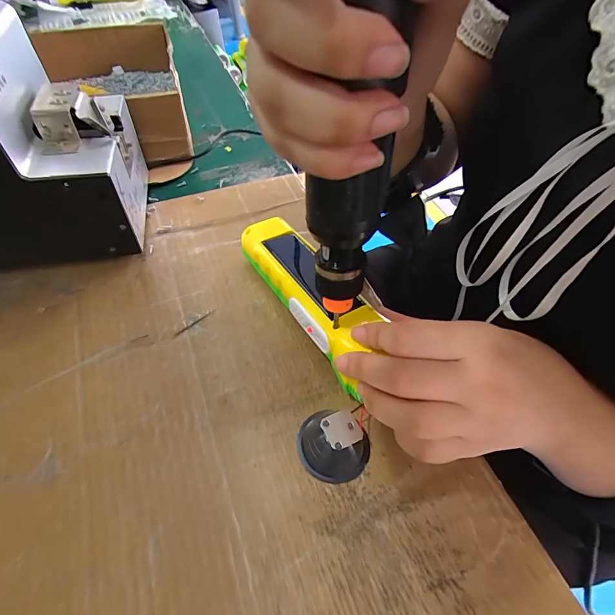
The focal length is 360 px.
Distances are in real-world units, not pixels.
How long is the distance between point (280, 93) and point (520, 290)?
0.551 feet

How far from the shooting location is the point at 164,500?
0.20 m

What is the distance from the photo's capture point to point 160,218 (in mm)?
339

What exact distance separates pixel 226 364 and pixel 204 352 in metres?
0.02

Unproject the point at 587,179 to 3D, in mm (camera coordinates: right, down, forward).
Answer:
(134, -61, 187)

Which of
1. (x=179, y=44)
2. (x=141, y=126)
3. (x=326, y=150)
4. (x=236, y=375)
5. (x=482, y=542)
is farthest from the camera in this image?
(x=179, y=44)

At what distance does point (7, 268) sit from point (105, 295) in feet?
0.29

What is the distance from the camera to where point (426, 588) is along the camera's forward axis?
7.11 inches

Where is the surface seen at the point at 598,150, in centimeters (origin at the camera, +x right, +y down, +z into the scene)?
(13.3, -7.2, 18.1)

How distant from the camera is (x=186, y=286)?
0.962ft

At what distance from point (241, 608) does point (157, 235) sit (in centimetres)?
28.8

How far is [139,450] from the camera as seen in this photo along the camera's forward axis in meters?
0.21

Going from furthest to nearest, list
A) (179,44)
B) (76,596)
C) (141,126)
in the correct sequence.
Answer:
(179,44), (141,126), (76,596)

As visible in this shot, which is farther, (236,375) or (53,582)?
(236,375)

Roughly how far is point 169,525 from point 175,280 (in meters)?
0.18

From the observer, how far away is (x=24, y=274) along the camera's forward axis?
0.29 metres

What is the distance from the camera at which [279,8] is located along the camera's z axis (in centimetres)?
10.9

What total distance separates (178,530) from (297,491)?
2.68 inches

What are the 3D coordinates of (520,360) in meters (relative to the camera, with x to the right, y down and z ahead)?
(0.106, 0.028, 0.188)

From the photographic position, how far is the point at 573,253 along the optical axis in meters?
0.18

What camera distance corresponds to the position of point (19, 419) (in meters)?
0.22

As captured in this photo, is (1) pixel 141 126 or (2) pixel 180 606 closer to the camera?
(2) pixel 180 606
